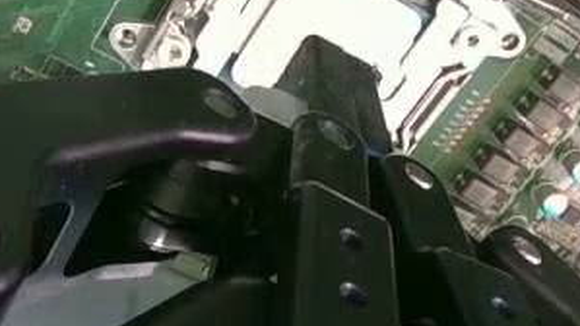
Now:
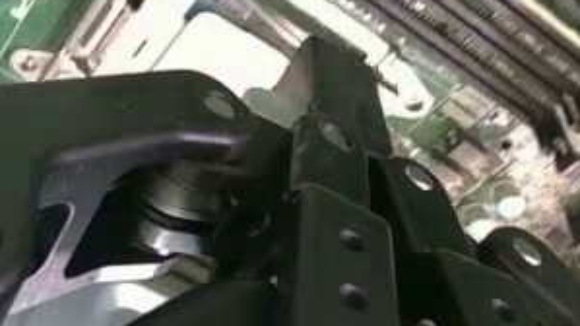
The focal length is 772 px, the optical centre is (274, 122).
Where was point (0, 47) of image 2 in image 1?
[99, 24]
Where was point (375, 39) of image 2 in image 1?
out of view
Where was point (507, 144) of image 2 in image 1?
out of view
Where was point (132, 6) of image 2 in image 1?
out of view
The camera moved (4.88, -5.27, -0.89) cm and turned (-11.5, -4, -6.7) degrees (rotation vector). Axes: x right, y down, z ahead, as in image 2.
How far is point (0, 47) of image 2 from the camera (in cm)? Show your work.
In image 1: (99, 24)
Lens distortion: small
Without the rotation = (99, 24) rotated by (11.5, 4, 6.7) degrees = (170, -155)
Parallax in y = -155 - 47 = -202 px
Pixels from centre = -155 - 122 = -277 px
Depth = (focal length × move down - pixels from centre × move ahead) / parallax = (772 × (-5.27) - (-277) × (-0.89)) / (-202) = (-4068.44 - 246.53) / (-202) = -4314.97 / (-202) = 21.4 cm
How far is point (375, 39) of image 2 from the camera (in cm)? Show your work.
In image 1: out of view, so can't triangulate
Depth ≈ 20.7 cm
